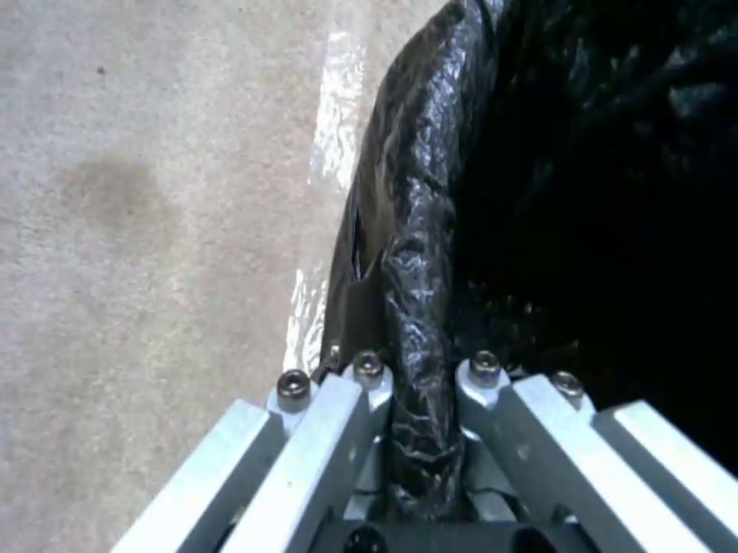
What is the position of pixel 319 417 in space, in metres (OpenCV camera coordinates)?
(-0.010, 0.022, 0.078)

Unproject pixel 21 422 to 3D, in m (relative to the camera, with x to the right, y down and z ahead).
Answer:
(-0.260, 0.082, 0.279)

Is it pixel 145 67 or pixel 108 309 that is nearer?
pixel 108 309

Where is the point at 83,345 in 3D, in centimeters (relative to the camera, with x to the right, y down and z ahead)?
(-22.6, 4.1, 29.6)

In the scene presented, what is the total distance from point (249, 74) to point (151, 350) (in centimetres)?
22.2

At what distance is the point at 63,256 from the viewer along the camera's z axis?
0.307 m

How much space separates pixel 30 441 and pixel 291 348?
20.1 cm

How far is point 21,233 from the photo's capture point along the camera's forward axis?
0.304m

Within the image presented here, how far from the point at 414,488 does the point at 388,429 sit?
0.012m

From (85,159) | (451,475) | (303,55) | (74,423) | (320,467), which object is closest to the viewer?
(320,467)

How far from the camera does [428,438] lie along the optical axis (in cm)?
8.8

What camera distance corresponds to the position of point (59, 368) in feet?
0.949

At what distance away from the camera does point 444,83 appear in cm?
11.0

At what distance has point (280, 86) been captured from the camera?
1.265ft

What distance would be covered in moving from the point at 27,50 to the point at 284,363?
0.315 metres

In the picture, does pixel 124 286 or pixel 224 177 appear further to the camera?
pixel 224 177

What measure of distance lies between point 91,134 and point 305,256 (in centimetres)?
20.7

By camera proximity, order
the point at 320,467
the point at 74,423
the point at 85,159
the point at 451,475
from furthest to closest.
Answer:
1. the point at 85,159
2. the point at 74,423
3. the point at 451,475
4. the point at 320,467

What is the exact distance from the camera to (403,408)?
0.296 ft

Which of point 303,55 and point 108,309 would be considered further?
point 303,55

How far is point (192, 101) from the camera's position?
0.363 m

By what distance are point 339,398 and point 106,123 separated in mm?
367

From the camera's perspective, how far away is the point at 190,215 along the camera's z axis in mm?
337
